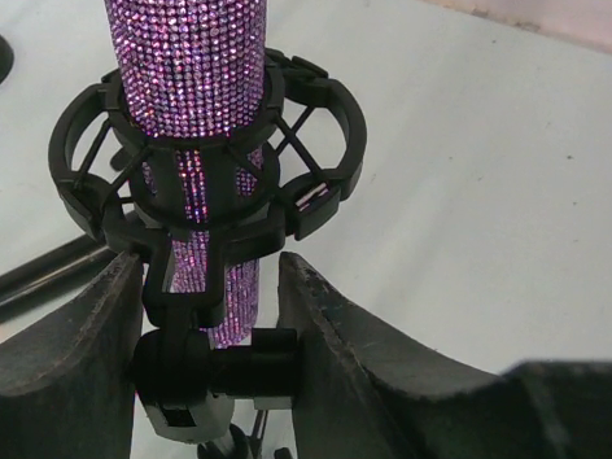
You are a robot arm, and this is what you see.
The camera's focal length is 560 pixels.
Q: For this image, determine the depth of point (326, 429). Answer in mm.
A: 86 millimetres.
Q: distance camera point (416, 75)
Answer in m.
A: 0.538 metres.
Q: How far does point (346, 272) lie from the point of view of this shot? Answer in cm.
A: 42.5 centimetres.
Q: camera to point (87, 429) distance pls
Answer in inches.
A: 2.9 inches.
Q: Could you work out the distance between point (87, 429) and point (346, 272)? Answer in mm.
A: 357 millimetres.
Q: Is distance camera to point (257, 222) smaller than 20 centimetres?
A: Yes.
